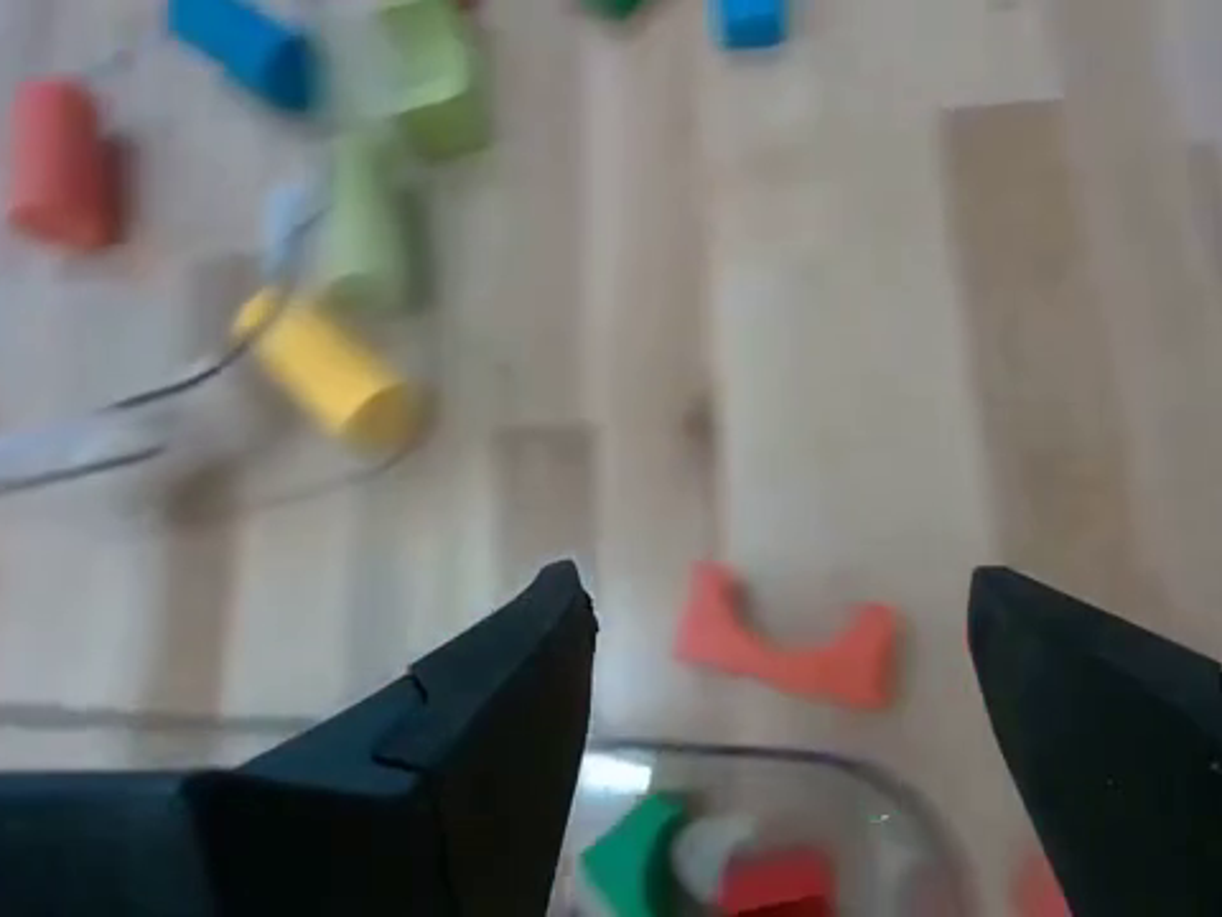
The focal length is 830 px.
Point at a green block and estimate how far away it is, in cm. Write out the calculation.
Location: (627, 857)
Edge pixels: (590, 850), (668, 858)
Size in pixels = √((668 - 590)² + (858 - 850)²) = 78 px
True size ≈ 2.2 cm
Depth = focal length · true size / size in pixels = 830 · 2.2 / 78 = 23.4 cm
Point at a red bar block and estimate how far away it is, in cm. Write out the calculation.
Location: (67, 207)
Edge pixels: (64, 245), (72, 82)
Size in pixels = √((72 - 64)² + (245 - 82)²) = 163 px
True size ≈ 6.7 cm
Depth = focal length · true size / size in pixels = 830 · 6.7 / 163 = 34.1 cm
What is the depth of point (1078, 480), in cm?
26.9
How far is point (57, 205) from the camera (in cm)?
30.9
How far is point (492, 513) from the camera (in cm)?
28.8
